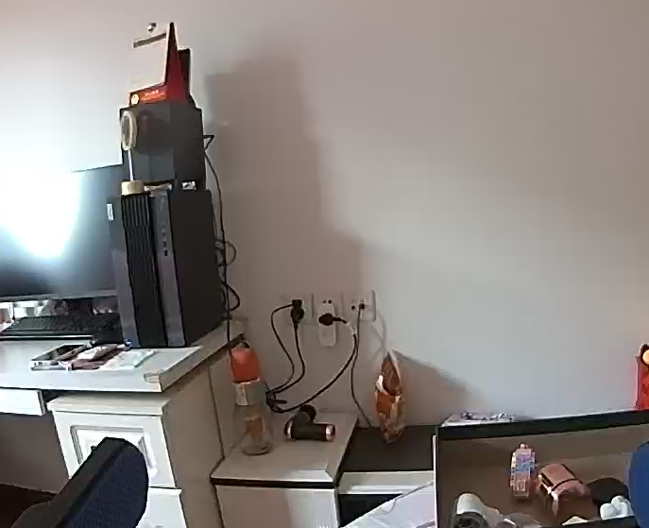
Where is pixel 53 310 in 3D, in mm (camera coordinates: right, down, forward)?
(-834, 137, 1646)

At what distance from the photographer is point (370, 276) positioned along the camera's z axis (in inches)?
60.91

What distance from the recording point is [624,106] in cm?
137.8

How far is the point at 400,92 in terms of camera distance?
58.71 inches

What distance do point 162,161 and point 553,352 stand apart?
3.673 ft

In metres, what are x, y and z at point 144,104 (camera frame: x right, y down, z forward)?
(-0.443, -0.385, 1.332)

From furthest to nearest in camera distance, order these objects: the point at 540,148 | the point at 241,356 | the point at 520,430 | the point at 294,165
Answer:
the point at 294,165, the point at 540,148, the point at 241,356, the point at 520,430

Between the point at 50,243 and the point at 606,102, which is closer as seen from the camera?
the point at 606,102

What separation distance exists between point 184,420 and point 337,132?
2.731 ft

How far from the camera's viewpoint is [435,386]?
60.68 inches

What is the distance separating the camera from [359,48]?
150.2cm

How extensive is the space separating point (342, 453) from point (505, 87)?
102.5 cm

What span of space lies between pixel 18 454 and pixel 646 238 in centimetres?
222.6

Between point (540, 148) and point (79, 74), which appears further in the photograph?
point (79, 74)

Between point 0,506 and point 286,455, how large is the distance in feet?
4.340

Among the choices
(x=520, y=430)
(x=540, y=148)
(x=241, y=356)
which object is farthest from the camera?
(x=540, y=148)

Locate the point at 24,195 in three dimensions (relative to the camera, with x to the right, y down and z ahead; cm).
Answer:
(-90.5, -20.7, 157.5)

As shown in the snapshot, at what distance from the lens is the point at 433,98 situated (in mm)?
1477

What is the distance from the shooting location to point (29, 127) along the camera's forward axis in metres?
1.724

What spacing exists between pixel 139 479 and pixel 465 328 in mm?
1470

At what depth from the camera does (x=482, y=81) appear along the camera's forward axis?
1448mm

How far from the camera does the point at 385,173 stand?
4.974ft
